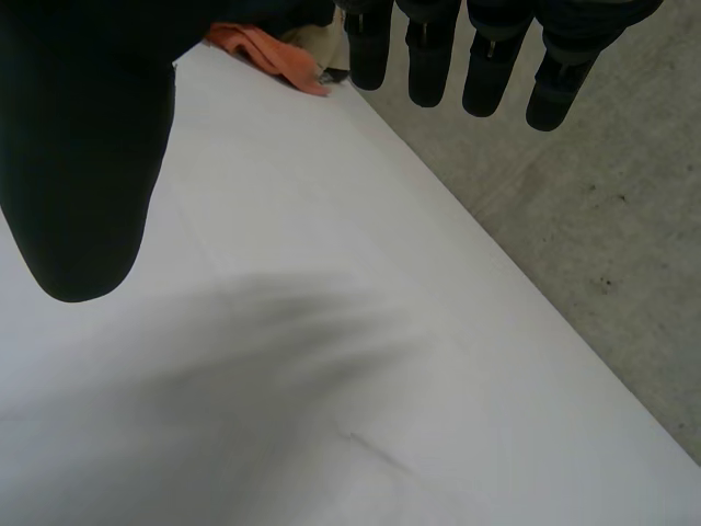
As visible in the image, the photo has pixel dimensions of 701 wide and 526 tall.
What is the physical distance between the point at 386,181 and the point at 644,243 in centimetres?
35.4

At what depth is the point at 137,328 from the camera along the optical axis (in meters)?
0.19

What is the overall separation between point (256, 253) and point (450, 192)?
1.747ft

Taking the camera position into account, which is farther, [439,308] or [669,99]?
[669,99]

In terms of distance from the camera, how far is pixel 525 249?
660 millimetres

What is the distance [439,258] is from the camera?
1.522 feet

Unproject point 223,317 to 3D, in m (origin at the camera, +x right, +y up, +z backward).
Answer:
(-0.062, -0.029, -0.220)

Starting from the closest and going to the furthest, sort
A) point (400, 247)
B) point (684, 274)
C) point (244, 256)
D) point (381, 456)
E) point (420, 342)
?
point (381, 456) < point (244, 256) < point (420, 342) < point (400, 247) < point (684, 274)

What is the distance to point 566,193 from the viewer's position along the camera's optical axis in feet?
2.04

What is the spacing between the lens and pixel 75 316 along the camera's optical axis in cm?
17.3

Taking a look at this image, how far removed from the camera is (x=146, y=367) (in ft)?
0.58

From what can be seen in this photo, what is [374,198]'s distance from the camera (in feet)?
1.53

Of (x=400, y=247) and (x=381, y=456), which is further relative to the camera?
(x=400, y=247)

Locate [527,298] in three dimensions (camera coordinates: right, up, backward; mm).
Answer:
(240, -52, -572)

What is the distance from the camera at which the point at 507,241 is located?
677 millimetres

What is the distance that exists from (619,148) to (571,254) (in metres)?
0.16

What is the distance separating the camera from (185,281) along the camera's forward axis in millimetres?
221

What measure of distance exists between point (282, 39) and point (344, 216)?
0.33m

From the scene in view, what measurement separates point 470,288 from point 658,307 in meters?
0.29

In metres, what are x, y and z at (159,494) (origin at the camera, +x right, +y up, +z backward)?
(-0.064, -0.080, -0.146)

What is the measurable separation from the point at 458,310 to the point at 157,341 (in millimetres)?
281

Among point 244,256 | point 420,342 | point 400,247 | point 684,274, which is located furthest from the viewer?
point 684,274

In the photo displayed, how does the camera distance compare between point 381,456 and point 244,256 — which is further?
point 244,256
